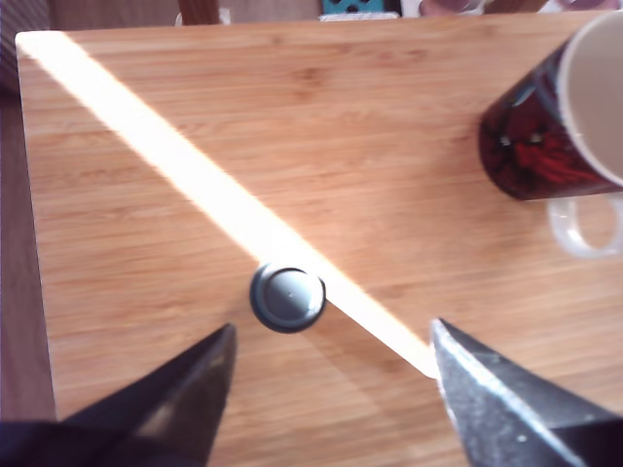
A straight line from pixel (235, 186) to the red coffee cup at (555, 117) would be 6.3 in long.
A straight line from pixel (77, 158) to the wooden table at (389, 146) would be 6.7 in long.
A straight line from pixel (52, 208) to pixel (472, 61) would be 9.9 in long.
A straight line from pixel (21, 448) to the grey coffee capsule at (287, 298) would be 5.8 in long.
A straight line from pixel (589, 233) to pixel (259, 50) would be 9.0 in long.
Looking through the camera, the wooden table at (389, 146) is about 10.2 in away.
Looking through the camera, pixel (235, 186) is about 9.5 in away.
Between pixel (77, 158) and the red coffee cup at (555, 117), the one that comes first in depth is the red coffee cup at (555, 117).
